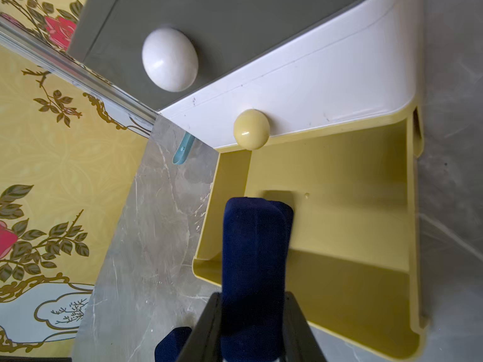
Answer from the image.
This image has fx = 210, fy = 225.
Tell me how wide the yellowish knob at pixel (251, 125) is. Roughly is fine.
0.03 meters.
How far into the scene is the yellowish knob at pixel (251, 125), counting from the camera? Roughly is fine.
0.15 meters.
